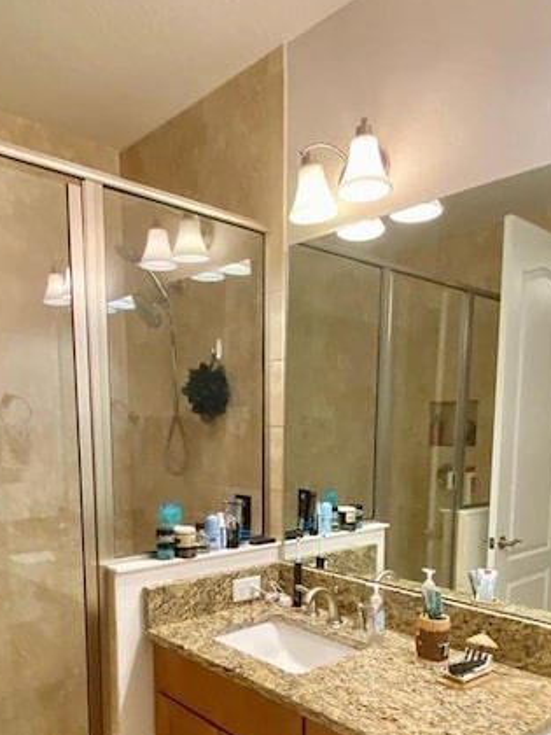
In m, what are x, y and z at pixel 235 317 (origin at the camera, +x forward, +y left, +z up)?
(2.24, 0.15, 0.15)

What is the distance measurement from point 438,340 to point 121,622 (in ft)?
3.91

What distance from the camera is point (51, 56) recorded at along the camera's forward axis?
2158 mm

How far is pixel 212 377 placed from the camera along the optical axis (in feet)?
7.45

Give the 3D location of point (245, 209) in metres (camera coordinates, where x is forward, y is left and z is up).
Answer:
(2.25, 0.11, 0.50)

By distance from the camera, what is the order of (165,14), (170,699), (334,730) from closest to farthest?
1. (334,730)
2. (170,699)
3. (165,14)

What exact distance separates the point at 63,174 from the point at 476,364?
1.20 m

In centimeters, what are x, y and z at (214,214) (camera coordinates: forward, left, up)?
(211, 20, 45)

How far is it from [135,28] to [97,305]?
84 cm

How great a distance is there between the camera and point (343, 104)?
1.98m

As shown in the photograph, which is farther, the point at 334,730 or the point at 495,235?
the point at 495,235

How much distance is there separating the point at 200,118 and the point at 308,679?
6.44ft

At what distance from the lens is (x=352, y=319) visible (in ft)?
6.65

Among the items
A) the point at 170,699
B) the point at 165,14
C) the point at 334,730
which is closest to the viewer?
the point at 334,730

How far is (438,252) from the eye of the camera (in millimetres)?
1799

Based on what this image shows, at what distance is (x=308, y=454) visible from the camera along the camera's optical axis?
2028mm

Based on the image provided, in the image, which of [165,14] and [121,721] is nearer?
[121,721]

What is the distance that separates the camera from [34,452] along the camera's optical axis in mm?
2040

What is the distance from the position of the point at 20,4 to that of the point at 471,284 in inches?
57.0

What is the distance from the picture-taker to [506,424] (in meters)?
1.61

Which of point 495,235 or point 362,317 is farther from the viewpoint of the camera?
point 362,317

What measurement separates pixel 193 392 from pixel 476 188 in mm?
1130

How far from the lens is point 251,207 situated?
2.23m
